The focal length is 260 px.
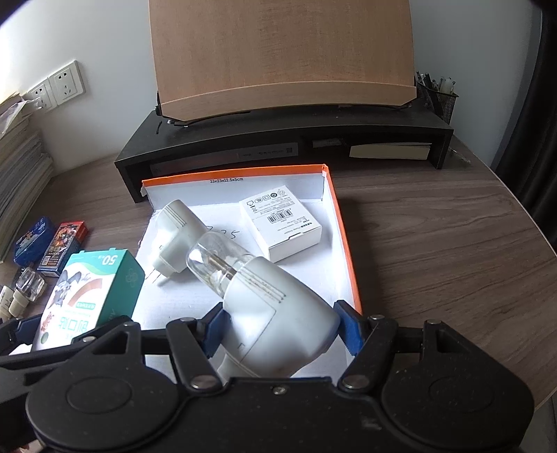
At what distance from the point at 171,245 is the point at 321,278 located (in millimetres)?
144

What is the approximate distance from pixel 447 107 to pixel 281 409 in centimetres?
58.7

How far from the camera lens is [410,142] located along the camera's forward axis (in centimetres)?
34.8

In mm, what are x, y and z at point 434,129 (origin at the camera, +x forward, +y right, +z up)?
(307, 227, 169)

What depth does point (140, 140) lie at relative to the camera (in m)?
0.320

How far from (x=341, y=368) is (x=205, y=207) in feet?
0.790

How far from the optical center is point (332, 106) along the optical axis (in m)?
0.334

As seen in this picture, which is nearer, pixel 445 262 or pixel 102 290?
pixel 102 290

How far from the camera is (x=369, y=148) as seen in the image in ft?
1.155

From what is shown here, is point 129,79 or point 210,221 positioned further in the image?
point 129,79

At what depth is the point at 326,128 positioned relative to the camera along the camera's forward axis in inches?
11.88

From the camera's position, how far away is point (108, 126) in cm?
43.0

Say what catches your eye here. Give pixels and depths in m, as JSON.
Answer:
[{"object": "white plug-in vaporizer", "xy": [279, 310], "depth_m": 0.108}, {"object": "orange-rimmed tray", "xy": [343, 237], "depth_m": 0.213}, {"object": "small white carton", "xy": [282, 223], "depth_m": 0.255}, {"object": "wood-grain desk", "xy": [435, 244], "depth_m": 0.264}]

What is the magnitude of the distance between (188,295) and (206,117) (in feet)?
0.785

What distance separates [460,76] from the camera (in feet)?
1.355

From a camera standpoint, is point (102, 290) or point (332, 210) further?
point (332, 210)

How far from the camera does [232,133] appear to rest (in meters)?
0.298

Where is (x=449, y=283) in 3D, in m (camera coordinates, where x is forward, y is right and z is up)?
(0.230, 0.178, -0.042)
